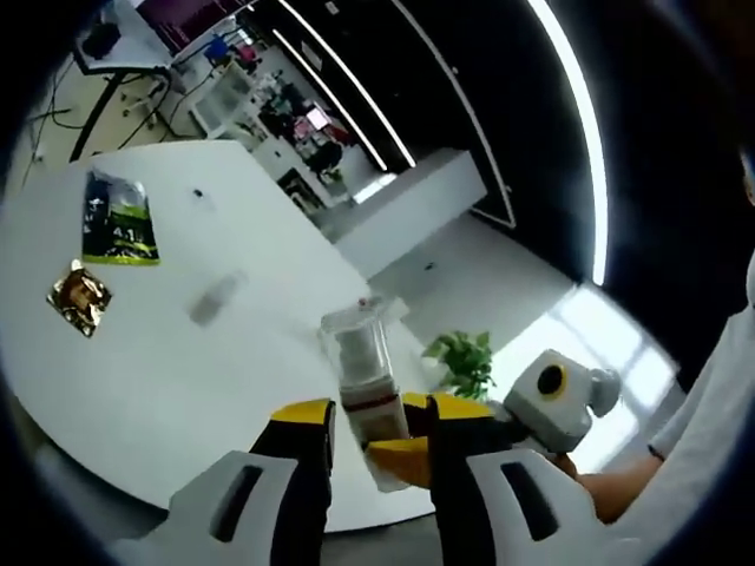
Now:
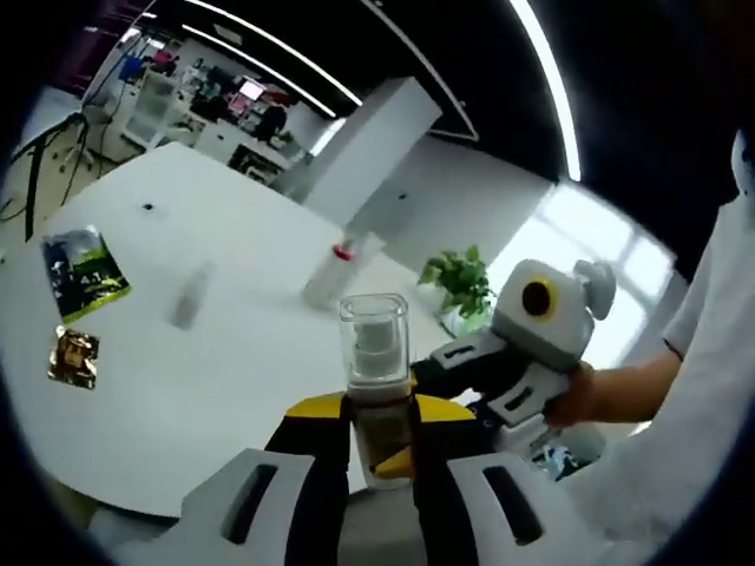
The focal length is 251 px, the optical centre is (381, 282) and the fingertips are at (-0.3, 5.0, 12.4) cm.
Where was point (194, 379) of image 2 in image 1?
[196, 377]
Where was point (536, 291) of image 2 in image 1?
[551, 374]
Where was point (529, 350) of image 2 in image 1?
[530, 426]
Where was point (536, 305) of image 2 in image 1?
[548, 386]
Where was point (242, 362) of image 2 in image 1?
[247, 379]
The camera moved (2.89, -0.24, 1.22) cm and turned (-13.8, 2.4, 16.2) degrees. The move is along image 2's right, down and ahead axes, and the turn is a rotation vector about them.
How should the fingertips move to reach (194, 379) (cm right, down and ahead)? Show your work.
Same point in image 1: (196, 377)
Lens distortion: too large to triangulate
Depth by eye: about 19.5 cm
Right of the camera: about -19.9 cm
Down from the camera: about 10.2 cm
From the fingertips = (right, down, depth) - fingertips = (-19.9, 10.2, 19.5) - (-0.3, 5.0, 12.4) = (-19.6, 5.2, 7.1) cm
Between the fingers? no
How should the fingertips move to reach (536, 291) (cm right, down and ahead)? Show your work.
Same point in image 1: (551, 374)
Lens distortion: too large to triangulate
Depth by eye: about 13.5 cm
Right of the camera: about 9.6 cm
Down from the camera: about 0.6 cm
From the fingertips = (right, down, depth) - fingertips = (9.6, 0.6, 13.5) - (-0.3, 5.0, 12.4) = (9.9, -4.4, 1.1) cm
Between the fingers? no
